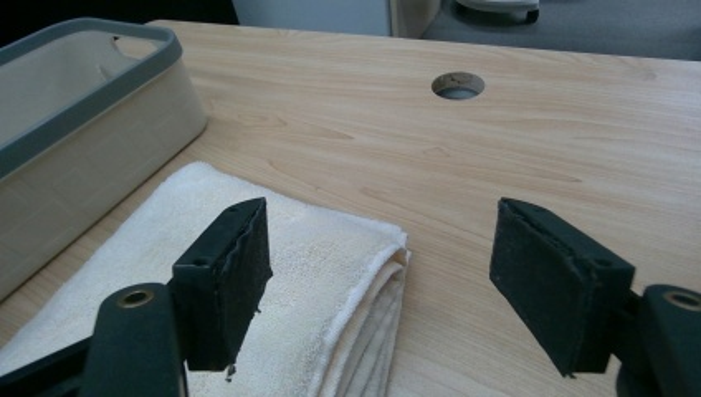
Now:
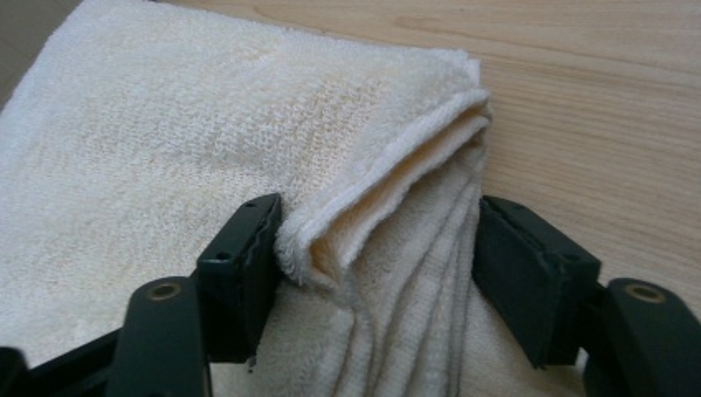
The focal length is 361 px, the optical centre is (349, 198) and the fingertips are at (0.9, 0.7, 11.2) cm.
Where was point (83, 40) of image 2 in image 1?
[188, 193]
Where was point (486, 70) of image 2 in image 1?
[412, 232]
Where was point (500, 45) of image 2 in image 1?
[420, 216]
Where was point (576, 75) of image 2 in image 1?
[458, 241]
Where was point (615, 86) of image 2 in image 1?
[476, 251]
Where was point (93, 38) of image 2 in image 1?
[194, 193]
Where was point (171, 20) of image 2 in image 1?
[241, 190]
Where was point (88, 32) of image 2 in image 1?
[191, 189]
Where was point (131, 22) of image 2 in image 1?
[218, 187]
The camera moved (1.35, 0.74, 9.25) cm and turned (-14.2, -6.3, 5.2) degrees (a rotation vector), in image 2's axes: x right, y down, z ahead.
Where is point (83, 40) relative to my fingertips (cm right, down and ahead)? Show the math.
Same point in image 1: (188, 193)
Lens distortion: small
With the camera's turn undone = (188, 193) rotated by (14.2, 6.3, -5.2) degrees = (226, 116)
Shift in x = 226 - 83 = 143 px
Pixels from centre = 226 - 349 = -123 px
Depth = (focal length * move right - pixels from centre * move ahead) / shift = (361 * 1.35 - (-123) * 9.25) / 143 = (487.35 - (-1137.75)) / 143 = 1625.1 / 143 = 11.4 cm
Right of the camera = (x - centre x) * depth / focal length = (83 - 349) * 11.4 / 361 = -8.4 cm
Down from the camera = (y - centre y) * depth / focal length = (40 - 198) * 11.4 / 361 = -5.0 cm
From the fingertips = (right, down, depth) - fingertips = (-8.4, -5.0, 11.4) - (0.9, 0.7, 11.2) = (-9.3, -5.7, 0.2) cm
Between the fingers? no
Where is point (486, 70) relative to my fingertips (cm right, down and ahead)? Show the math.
Same point in image 1: (412, 232)
Lens distortion: small
With the camera's turn undone = (412, 232) rotated by (14.2, 6.3, -5.2) degrees = (454, 134)
Shift in y = 134 - 70 = 64 px
Pixels from centre = 134 - 198 = -64 px
Depth = (focal length * move down - pixels from centre * move ahead) / shift = (361 * 0.74 - (-64) * 9.25) / 64 = (267.14 - (-592)) / 64 = 859.14 / 64 = 13.4 cm
Right of the camera = (x - centre x) * depth / focal length = (486 - 349) * 13.4 / 361 = 5.1 cm
Down from the camera = (y - centre y) * depth / focal length = (70 - 198) * 13.4 / 361 = -4.8 cm
From the fingertips = (right, down, depth) - fingertips = (5.1, -4.8, 13.4) - (0.9, 0.7, 11.2) = (4.2, -5.5, 2.2) cm
Between the fingers? no
